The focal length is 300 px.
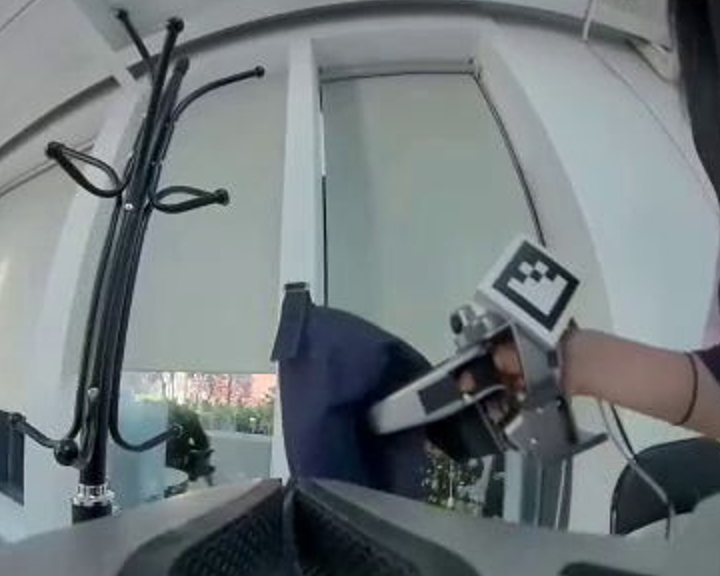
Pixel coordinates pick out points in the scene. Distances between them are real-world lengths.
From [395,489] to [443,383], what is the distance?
95 millimetres

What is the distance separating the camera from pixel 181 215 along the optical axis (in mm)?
1033

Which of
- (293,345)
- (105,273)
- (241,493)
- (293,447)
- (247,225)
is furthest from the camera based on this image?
(247,225)

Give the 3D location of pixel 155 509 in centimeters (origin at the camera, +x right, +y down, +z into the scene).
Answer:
(-5.5, 6.3, 5.8)

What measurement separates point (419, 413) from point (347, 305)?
0.750 metres

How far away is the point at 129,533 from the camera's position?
1.75 inches

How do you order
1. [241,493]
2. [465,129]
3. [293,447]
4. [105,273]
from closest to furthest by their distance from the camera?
[241,493] < [293,447] < [105,273] < [465,129]

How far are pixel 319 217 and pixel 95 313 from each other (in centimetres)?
73.0

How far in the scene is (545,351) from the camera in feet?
0.639

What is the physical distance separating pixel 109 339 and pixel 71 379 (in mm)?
892

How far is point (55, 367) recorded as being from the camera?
69.4cm

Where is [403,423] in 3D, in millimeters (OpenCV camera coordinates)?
(34, 96, 209)

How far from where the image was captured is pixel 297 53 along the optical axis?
3.755 ft

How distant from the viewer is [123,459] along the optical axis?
0.989 metres

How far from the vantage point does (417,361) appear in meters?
0.234

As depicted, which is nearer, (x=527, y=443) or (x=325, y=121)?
(x=527, y=443)

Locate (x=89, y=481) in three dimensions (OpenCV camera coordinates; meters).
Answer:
(-0.295, 0.216, 0.208)

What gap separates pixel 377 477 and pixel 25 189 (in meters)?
2.704

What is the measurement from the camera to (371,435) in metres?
0.216

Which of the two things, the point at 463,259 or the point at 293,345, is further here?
the point at 463,259

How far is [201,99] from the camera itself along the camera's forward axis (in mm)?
1310

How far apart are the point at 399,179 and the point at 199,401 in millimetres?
1178

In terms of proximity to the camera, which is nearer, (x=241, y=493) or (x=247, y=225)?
(x=241, y=493)
